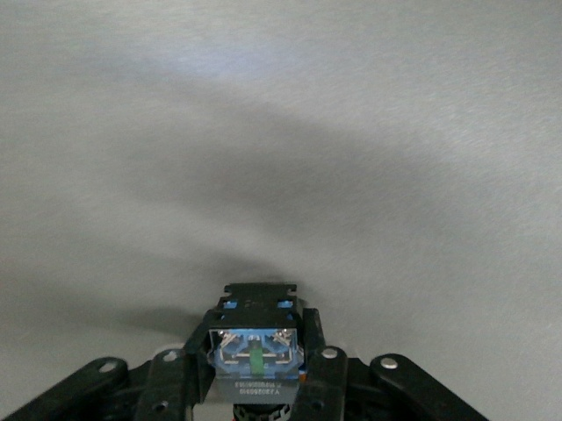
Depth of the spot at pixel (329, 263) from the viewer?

6.2in

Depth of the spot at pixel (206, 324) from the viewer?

5.2in

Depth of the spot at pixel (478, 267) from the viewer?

6.4in

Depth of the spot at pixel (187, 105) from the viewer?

5.0in

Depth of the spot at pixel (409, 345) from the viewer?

7.0in

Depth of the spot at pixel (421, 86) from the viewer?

5.1in

